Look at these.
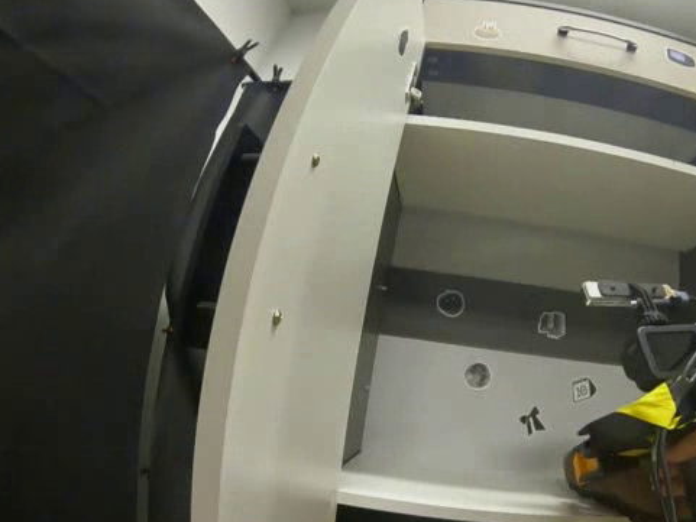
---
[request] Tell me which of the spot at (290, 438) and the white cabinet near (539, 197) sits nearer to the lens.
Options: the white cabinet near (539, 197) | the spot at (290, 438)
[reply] the spot at (290, 438)
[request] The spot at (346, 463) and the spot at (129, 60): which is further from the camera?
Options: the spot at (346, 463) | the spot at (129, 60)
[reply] the spot at (129, 60)
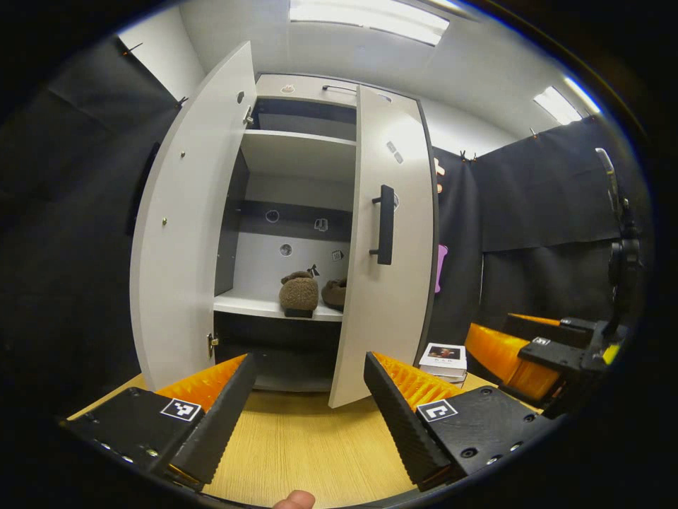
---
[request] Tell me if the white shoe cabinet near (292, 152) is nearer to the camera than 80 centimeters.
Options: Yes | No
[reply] Yes
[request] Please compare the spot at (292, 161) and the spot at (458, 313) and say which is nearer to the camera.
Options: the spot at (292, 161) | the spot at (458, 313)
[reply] the spot at (292, 161)
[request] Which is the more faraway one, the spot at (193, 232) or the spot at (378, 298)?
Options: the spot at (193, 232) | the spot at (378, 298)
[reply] the spot at (378, 298)
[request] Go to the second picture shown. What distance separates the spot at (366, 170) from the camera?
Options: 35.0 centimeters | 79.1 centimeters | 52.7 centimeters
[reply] 35.0 centimeters
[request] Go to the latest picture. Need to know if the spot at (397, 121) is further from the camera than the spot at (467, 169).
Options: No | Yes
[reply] No
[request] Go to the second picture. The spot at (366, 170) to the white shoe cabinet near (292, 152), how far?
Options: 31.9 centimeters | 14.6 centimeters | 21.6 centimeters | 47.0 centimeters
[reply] 31.9 centimeters
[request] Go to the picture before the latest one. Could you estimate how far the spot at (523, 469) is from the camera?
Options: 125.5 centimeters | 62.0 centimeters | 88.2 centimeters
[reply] 62.0 centimeters
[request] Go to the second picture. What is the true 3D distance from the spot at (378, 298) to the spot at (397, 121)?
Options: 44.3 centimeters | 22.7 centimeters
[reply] 44.3 centimeters
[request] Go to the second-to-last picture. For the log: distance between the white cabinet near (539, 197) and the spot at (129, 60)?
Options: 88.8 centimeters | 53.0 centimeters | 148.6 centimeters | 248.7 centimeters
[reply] 88.8 centimeters
